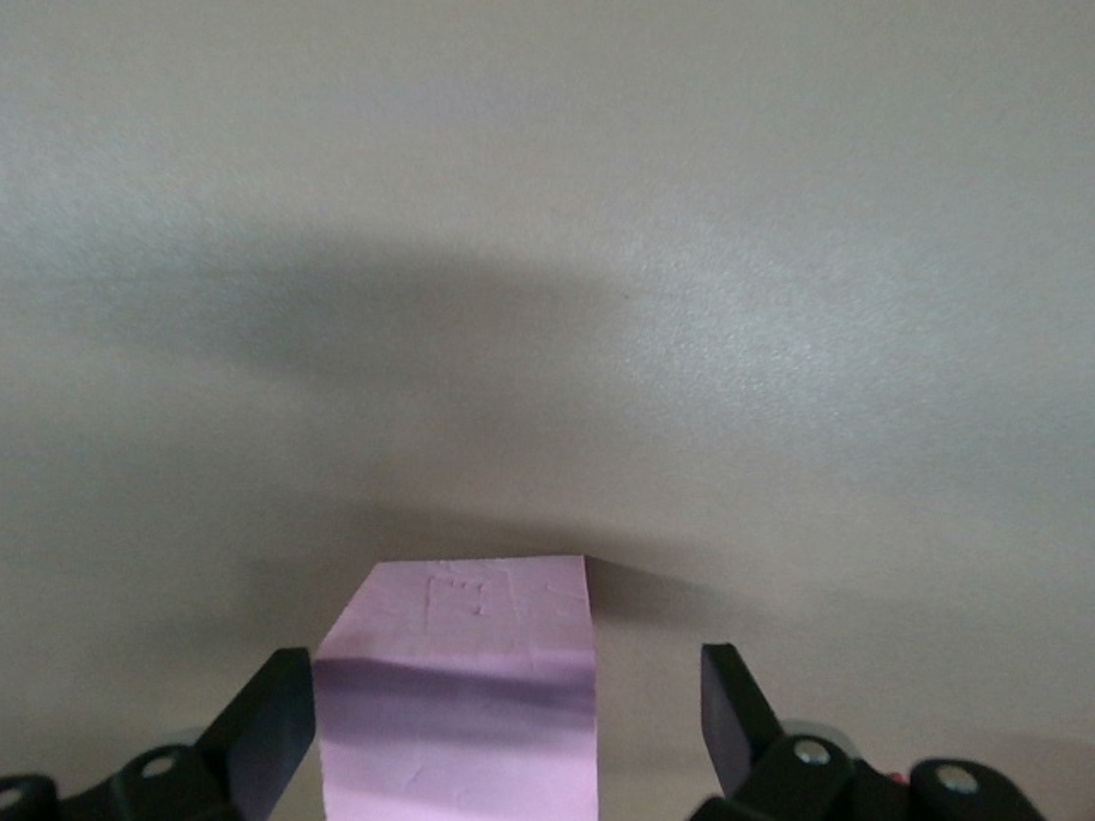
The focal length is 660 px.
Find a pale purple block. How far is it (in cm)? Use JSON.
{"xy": [454, 666], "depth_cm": 14.3}
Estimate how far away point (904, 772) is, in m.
0.208
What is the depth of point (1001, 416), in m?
0.191
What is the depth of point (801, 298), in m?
0.187
